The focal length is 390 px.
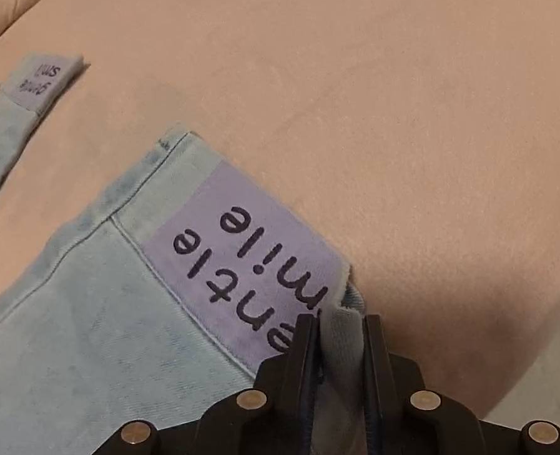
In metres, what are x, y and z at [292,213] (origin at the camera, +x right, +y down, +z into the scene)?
(0.004, -0.005, 0.130)

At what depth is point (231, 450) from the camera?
63 mm

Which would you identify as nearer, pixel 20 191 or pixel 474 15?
pixel 474 15

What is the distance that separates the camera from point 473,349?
10.0cm

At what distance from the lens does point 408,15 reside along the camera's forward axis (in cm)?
17.2

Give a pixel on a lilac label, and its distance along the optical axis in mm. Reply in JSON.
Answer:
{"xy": [246, 256], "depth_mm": 128}

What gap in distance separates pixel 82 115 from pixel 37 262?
0.098 m

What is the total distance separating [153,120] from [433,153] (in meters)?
0.132

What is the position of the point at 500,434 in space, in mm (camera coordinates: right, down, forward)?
(44, 44, 62)

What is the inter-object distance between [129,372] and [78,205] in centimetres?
9.0

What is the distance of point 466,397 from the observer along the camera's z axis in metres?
0.099

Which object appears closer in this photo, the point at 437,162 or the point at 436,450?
the point at 436,450

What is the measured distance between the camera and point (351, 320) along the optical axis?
103mm

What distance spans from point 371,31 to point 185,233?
0.130 metres

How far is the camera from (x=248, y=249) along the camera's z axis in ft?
0.422

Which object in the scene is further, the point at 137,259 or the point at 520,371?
the point at 137,259

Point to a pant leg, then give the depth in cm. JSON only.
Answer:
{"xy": [33, 332], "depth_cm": 13.9}

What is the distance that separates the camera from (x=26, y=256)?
168mm

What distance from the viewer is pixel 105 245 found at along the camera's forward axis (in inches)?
5.85
